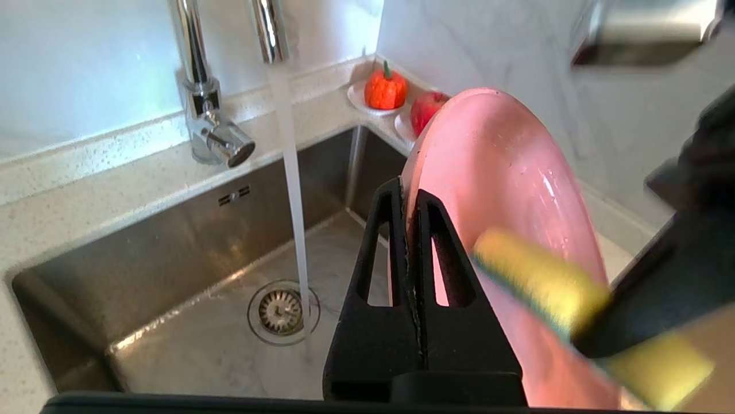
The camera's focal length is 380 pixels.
To centre the chrome tap located at (223,144) in the photo, should the chrome tap located at (223,144) be slid right or left, as seen from the camera? Return JSON. -> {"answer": "right"}
Switching sharp focus from the chrome tap located at (223,144) to the small pumpkin located at (386,87), should the focus distance move nearer or farther? Return JSON. -> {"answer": "farther"}
If the small pumpkin located at (386,87) tows the chrome tap located at (223,144) behind it, which way is the pair heading in the image, left or right? Return JSON. -> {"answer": "right"}
Suppose the gripper picks items starting from the bottom of the frame and working up. Which of the small pumpkin located at (386,87) or the drain strainer located at (277,318) does it pick first? Return JSON. -> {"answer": "the drain strainer"}
